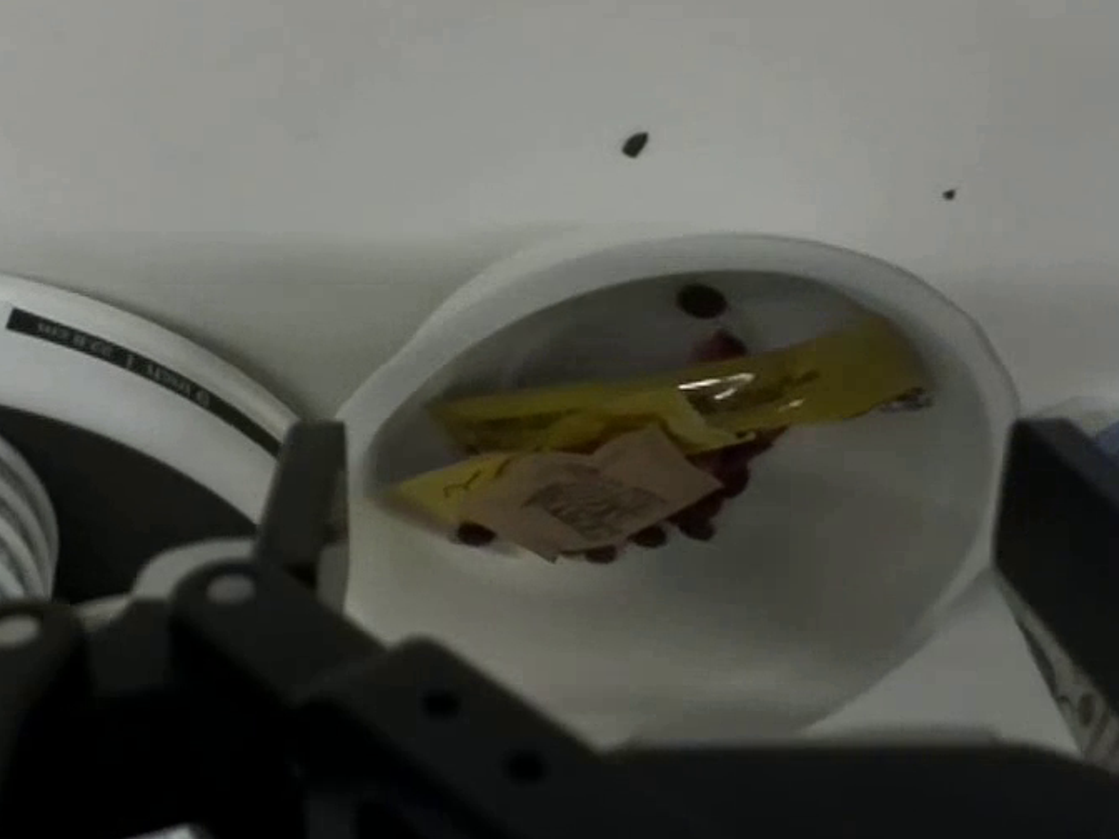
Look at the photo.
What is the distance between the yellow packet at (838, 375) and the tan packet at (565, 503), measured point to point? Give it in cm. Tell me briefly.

The distance from the yellow packet at (838, 375) to the tan packet at (565, 503) is 7 cm.

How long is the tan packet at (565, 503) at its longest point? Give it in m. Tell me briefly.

The length of the tan packet at (565, 503) is about 0.05 m.

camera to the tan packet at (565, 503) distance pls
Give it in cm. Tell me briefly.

The tan packet at (565, 503) is at a depth of 28 cm.

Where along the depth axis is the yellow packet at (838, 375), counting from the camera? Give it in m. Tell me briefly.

The yellow packet at (838, 375) appears at a camera distance of 0.25 m.

